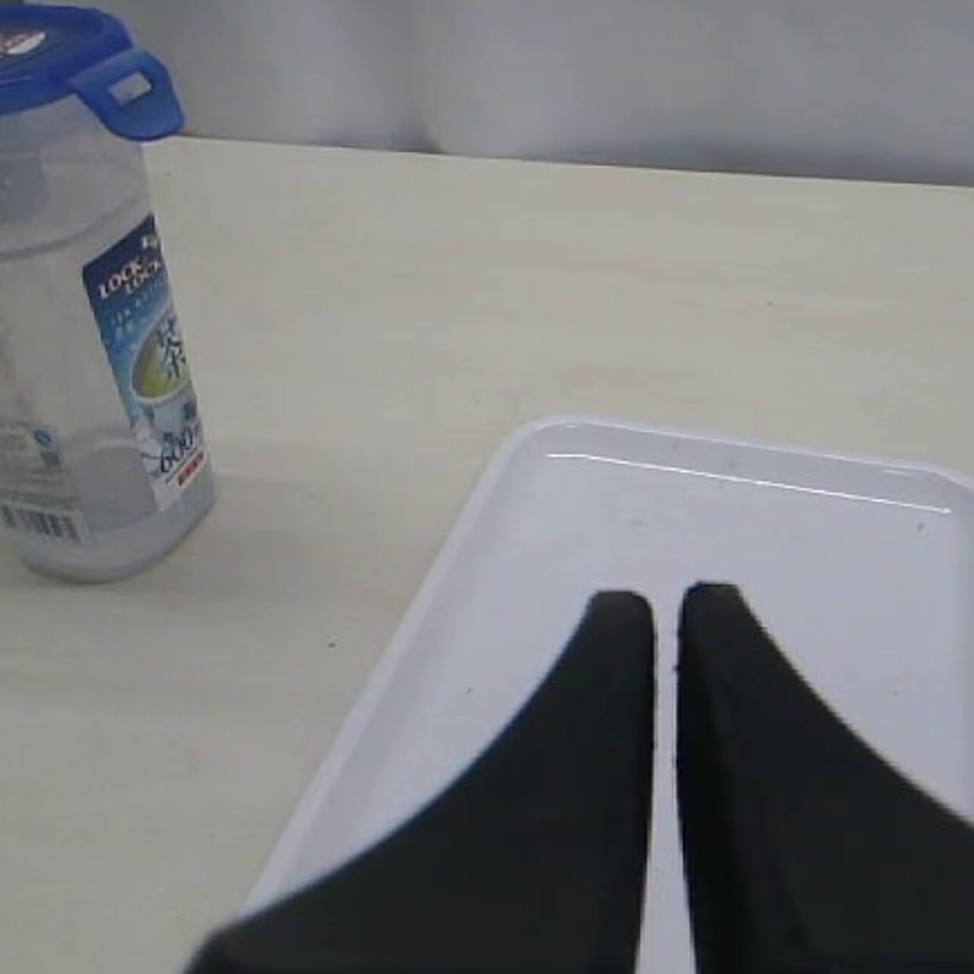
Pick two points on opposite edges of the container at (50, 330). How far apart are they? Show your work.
Actual span ≈ 18.4 cm
Edges: (29, 6), (78, 577)
Span in pixels = √((78 - 29)² + (577 - 6)²) = 573 px
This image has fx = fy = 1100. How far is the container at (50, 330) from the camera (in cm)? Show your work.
Distance = focal length · actual span / span in pixels = 1100 · 18.4 / 573 = 35.3 cm
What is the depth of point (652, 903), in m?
0.294
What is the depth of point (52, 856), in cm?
30.3
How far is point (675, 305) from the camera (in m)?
0.566
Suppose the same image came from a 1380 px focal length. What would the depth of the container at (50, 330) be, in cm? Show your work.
Distance = focal length · actual span / span in pixels = 1380 · 18.4 / 573 = 44.3 cm
